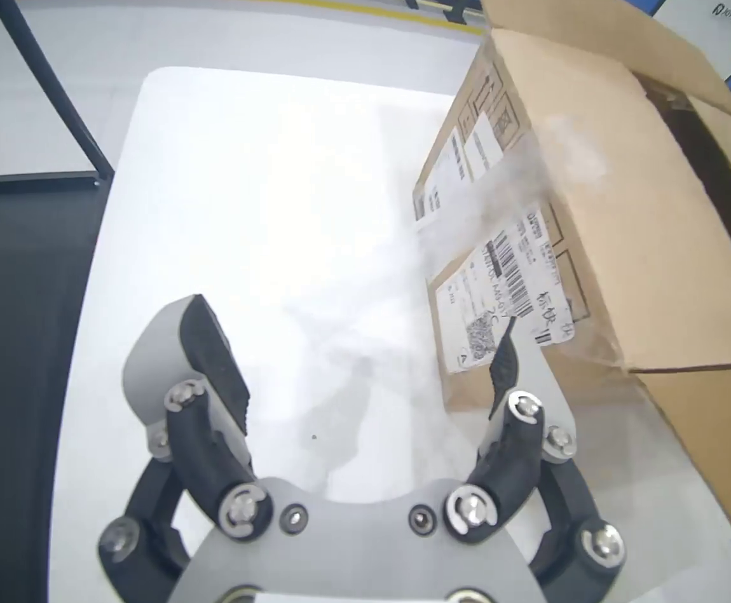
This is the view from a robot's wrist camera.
I need to know if pixel column 385, row 374 is closer than 10 centimetres to the camera.
A) No B) Yes
-> A
Measure how far pixel column 670, row 318 and pixel column 385, row 374 are from each other.
A) 18 centimetres B) 31 centimetres C) 11 centimetres D) 6 centimetres
-> A
I'd like the distance from the camera to pixel column 445, row 89.
A) 159 centimetres B) 244 centimetres
-> A
In terms of distance to the camera, which is greater: pixel column 127, row 174 or pixel column 357, row 492?
A) pixel column 127, row 174 B) pixel column 357, row 492
-> A
Which has more distance from the camera: pixel column 670, row 318 or pixel column 670, row 509?
A) pixel column 670, row 318 B) pixel column 670, row 509
-> B
I'm checking: pixel column 233, row 135 further than 70 centimetres from the camera?
A) Yes B) No
-> B
